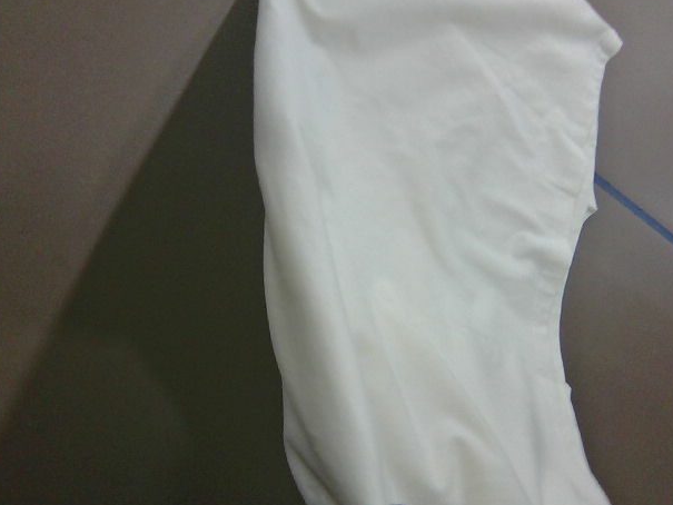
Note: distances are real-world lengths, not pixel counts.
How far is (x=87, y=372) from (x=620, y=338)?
0.432 metres

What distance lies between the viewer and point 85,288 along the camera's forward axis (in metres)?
0.238

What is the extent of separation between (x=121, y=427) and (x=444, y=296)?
0.644 ft

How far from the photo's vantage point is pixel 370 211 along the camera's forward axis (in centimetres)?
30.3

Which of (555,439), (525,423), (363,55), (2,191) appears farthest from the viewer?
(555,439)

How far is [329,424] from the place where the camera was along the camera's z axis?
202 millimetres

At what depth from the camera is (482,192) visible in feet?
1.181

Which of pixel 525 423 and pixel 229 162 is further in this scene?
pixel 525 423

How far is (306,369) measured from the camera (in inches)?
7.98

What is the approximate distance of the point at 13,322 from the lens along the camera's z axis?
22.2 cm

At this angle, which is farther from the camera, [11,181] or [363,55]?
[363,55]

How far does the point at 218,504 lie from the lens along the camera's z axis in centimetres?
26.1

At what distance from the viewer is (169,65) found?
0.269m

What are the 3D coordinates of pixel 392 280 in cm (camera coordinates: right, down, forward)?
(3.2, 1.7, 30.1)

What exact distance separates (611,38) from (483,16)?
0.190 meters

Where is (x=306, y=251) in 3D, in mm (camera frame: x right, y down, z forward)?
(-12, 0, 215)

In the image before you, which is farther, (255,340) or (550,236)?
(550,236)

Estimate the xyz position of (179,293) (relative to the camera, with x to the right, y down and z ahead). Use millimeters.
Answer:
(-79, 20, 260)

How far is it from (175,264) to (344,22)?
6.83 inches

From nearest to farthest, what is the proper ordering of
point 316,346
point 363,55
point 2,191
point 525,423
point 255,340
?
1. point 316,346
2. point 2,191
3. point 255,340
4. point 363,55
5. point 525,423

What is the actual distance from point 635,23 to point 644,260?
248 millimetres

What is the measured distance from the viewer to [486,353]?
34.2cm

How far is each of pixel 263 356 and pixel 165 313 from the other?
57 millimetres
